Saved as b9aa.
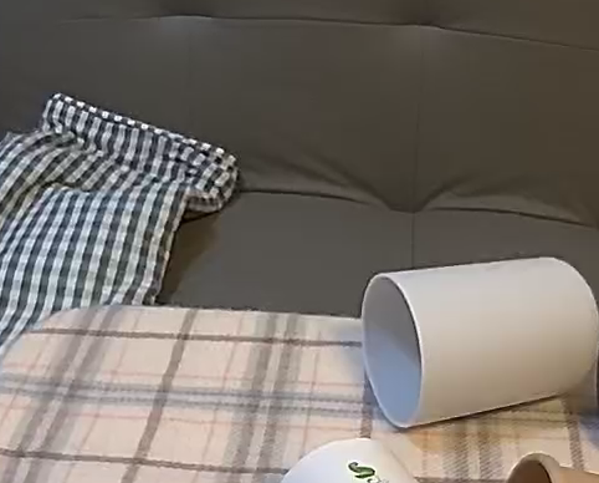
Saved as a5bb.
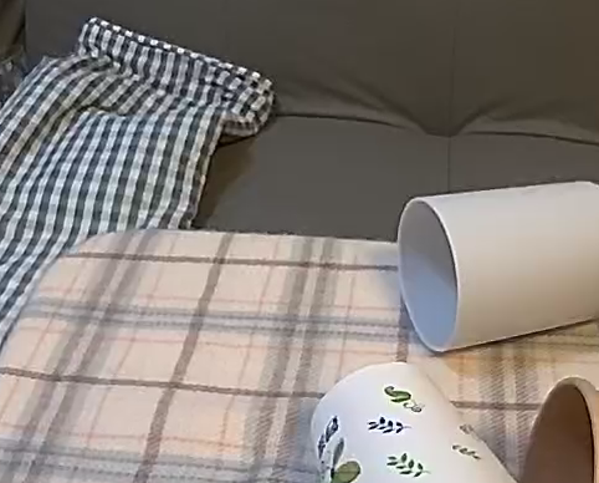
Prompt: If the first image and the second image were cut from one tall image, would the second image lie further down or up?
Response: Down

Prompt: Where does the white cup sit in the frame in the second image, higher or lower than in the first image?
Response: Higher

